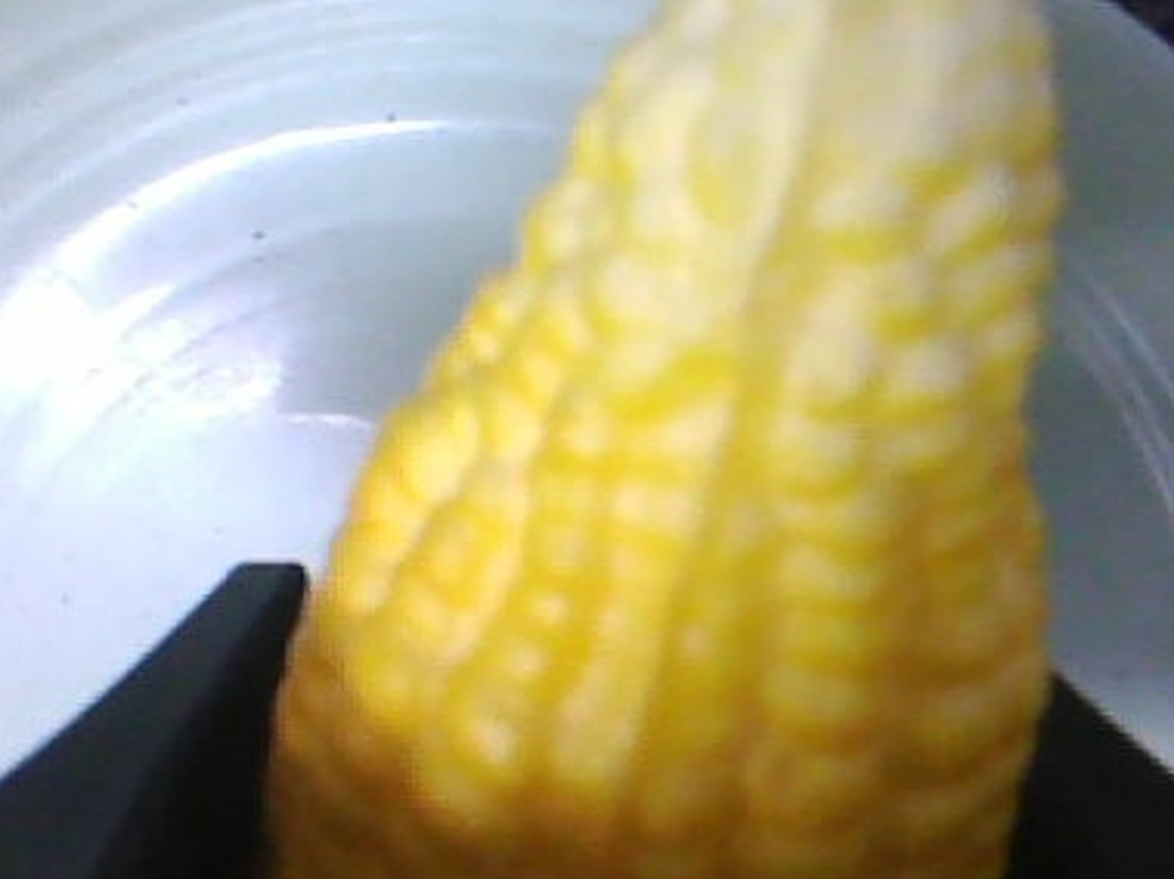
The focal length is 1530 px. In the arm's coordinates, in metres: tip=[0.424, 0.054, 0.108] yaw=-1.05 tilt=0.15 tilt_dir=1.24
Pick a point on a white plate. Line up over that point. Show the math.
White plate: pixel (44, 236)
Going straight down, the gripper lands at: (596, 675)
Offset right in the picture ≈ -0.058 m
Offset up in the picture ≈ 0.025 m
Picture right, in the arm's axes = (cos(yaw), sin(yaw)) = (cos(-1.05), sin(-1.05)) = (0.498, -0.867)
Picture up, in the arm's axes = (-sin(yaw), cos(yaw)) = (0.867, 0.498)
Move = offset right * picture right + offset up * picture up = -0.058 * (0.498, -0.867) + 0.025 * (0.867, 0.498) = (-0.007, 0.063) m
Goal = tip + move = (0.424, 0.054) + (-0.007, 0.063) = (0.417, 0.117) m
Distance to move = sqrt((-0.007)^2 + 0.063^2) = 0.063 m
Lined up already (within 0.02 m)? 0.063 >= 0.02, so no
